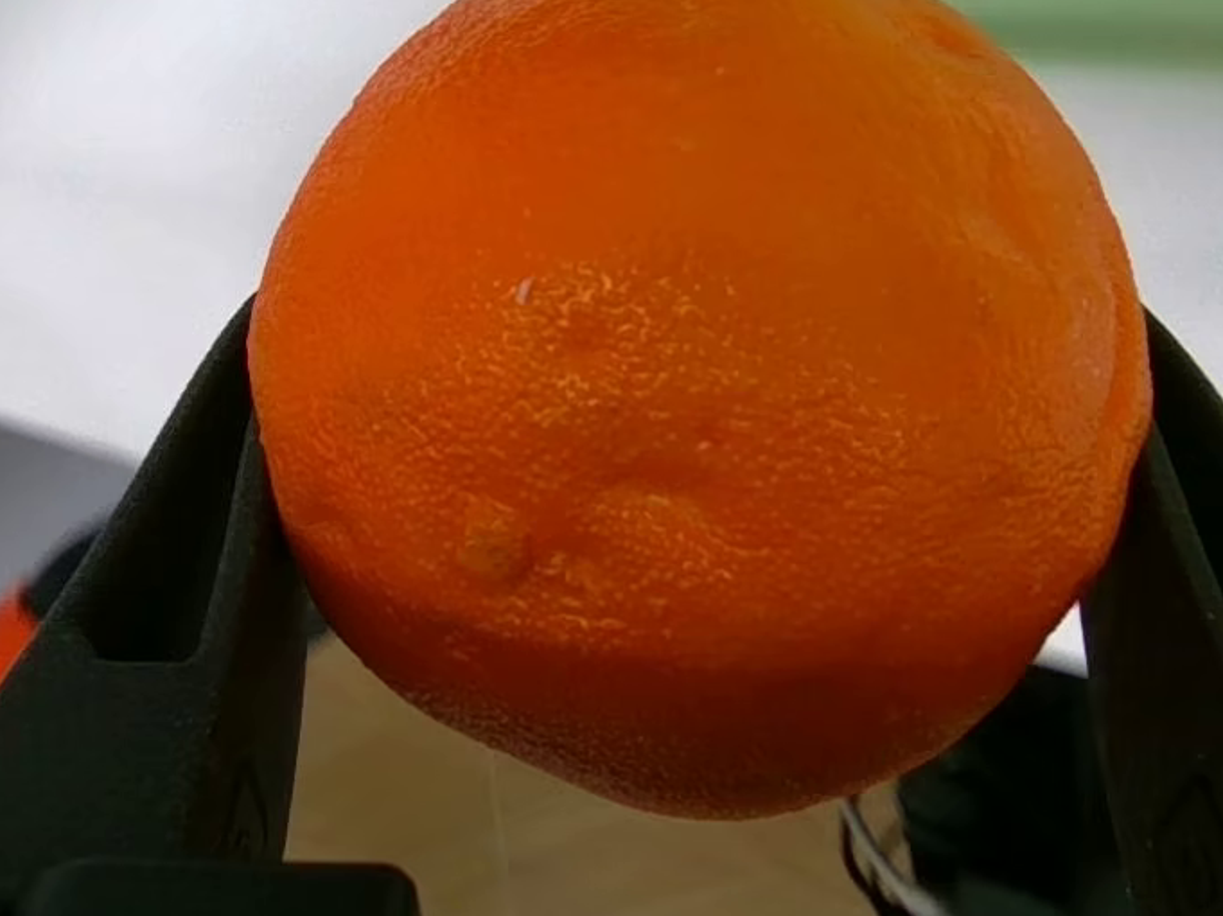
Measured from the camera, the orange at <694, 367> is 7 centimeters away.
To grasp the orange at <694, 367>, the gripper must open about 6 centimeters.
